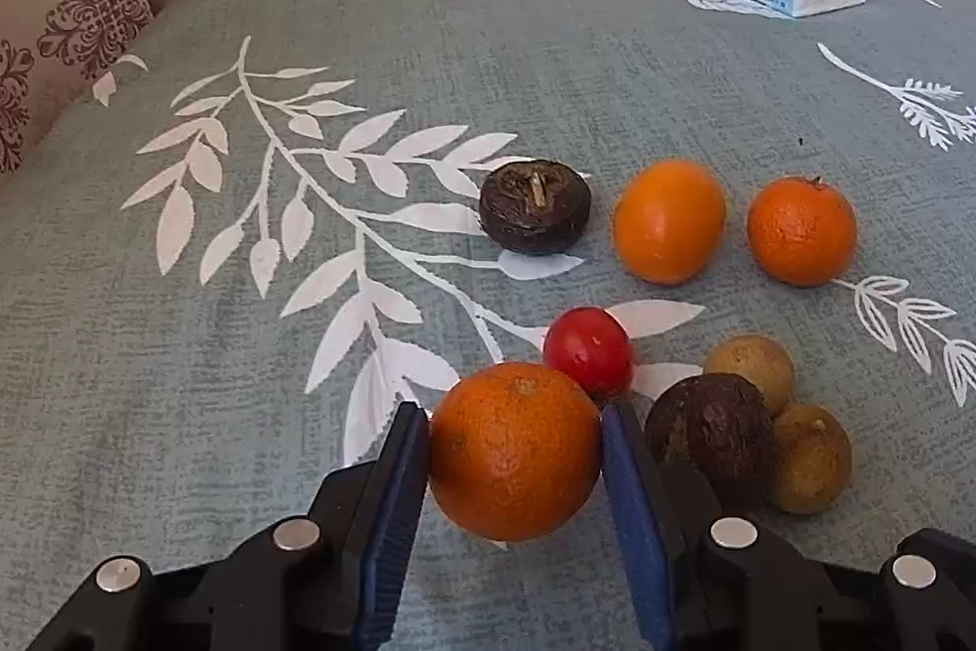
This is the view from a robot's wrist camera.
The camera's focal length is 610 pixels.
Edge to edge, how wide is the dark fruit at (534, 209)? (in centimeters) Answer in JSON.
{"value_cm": 3.8}
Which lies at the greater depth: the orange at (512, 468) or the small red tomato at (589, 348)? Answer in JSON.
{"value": "small red tomato"}
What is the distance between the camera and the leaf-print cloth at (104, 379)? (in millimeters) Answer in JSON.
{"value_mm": 176}
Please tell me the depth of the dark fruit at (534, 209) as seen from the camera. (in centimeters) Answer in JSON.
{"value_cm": 20.4}
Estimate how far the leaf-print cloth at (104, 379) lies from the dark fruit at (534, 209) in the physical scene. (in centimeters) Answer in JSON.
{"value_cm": 16.3}
